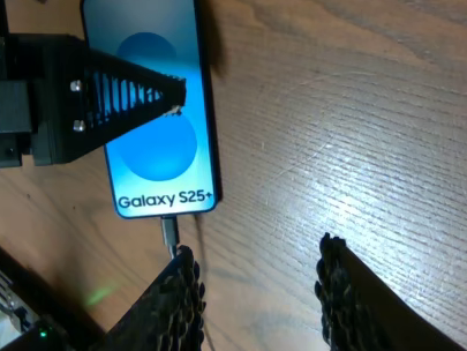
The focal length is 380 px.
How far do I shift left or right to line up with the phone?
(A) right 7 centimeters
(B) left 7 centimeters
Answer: (B)
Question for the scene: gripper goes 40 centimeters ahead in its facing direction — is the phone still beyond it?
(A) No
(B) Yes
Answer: (A)
